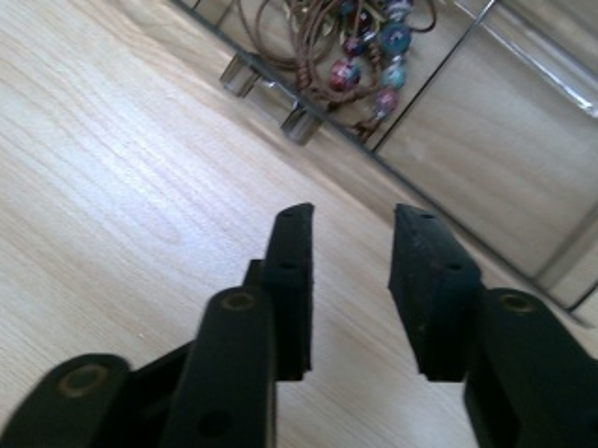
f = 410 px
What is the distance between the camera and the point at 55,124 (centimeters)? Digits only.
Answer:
16.0
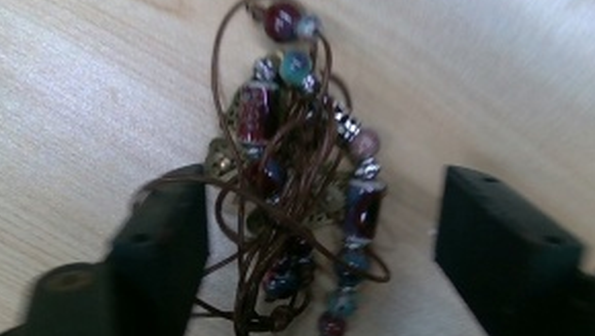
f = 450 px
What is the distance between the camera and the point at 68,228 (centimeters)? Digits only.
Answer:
12.7
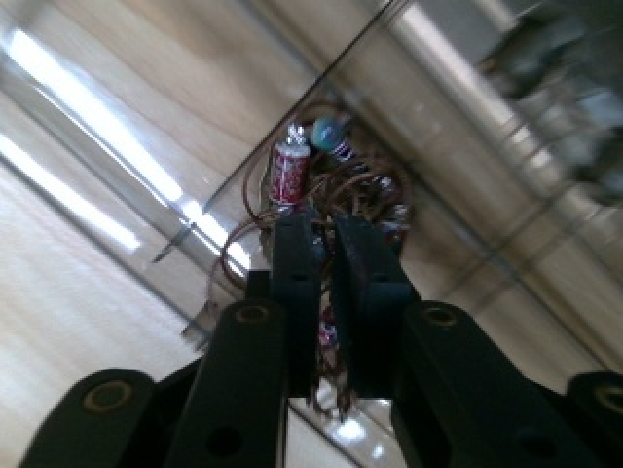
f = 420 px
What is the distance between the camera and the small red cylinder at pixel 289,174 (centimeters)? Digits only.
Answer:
10.7
